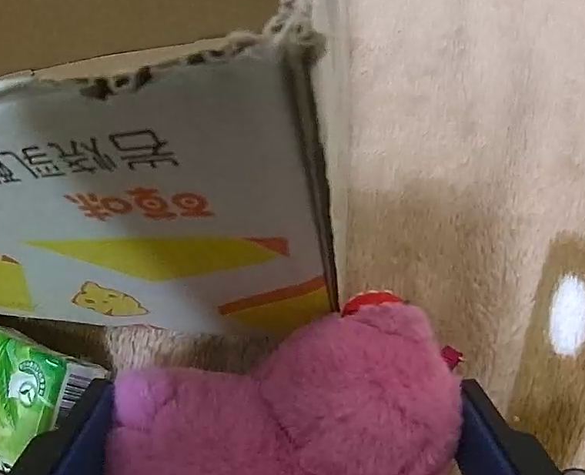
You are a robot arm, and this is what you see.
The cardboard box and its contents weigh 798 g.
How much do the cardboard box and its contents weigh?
The cardboard box and its contents weigh 798 g.
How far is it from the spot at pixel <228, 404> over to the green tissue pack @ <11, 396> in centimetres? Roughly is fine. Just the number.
8
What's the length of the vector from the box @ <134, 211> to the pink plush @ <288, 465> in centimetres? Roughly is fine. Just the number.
6
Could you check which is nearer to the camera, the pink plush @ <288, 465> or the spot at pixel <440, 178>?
pink plush @ <288, 465>
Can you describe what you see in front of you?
A fuzzy pink plush item is at the bottom of the view, with dark gripper fingers on either side of it. Behind it is a white cardboard box with a ragged top edge, and a green printed package sits at the lower left. They rest on a light brownish surface with a bright white spot at the right.
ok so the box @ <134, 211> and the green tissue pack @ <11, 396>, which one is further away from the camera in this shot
green tissue pack
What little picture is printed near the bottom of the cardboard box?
It has a small yellow cartoon animal printed on it.
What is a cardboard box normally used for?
Storing or shipping goods
